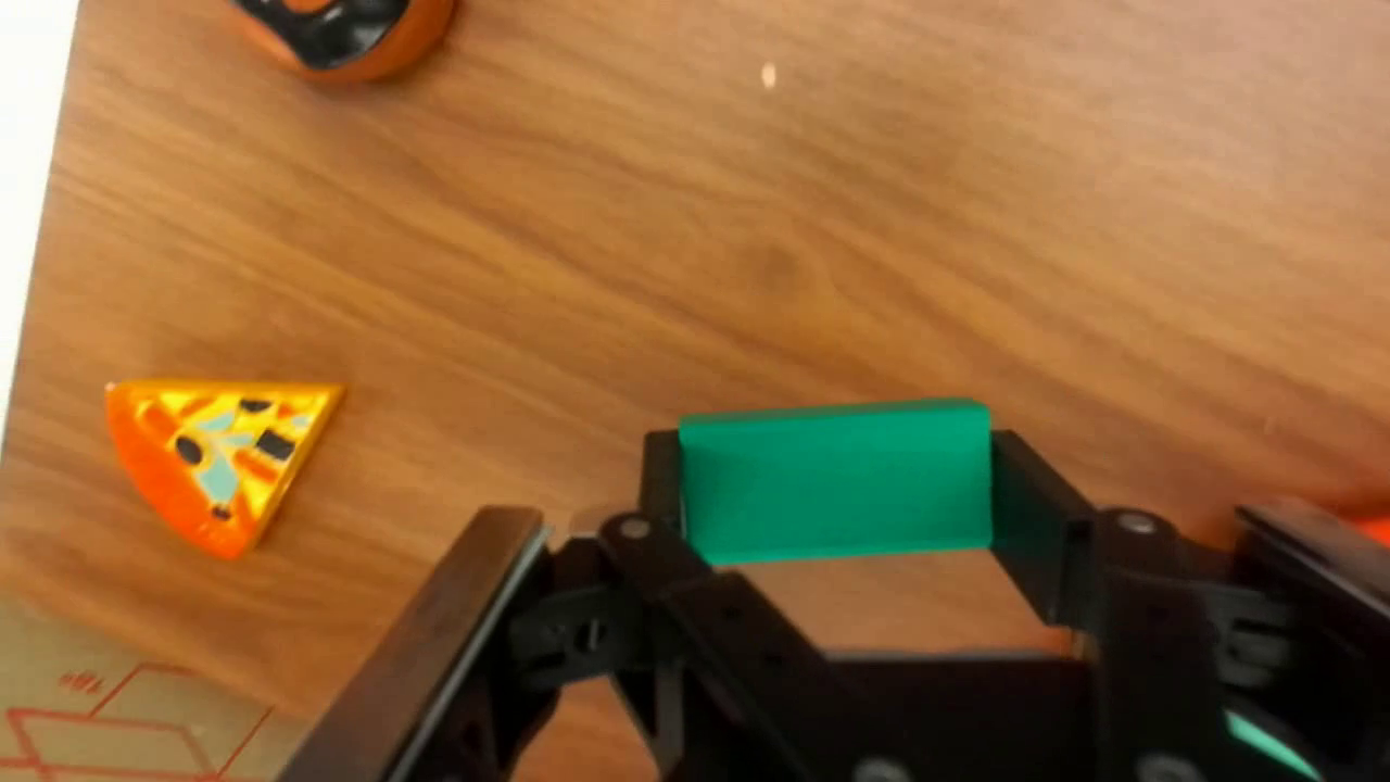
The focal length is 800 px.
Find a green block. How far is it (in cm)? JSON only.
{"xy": [822, 481], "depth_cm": 15.6}
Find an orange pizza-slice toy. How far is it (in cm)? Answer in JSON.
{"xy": [214, 438], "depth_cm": 24.3}
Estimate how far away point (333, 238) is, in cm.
23.7
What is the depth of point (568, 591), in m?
0.115
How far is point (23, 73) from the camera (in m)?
0.235
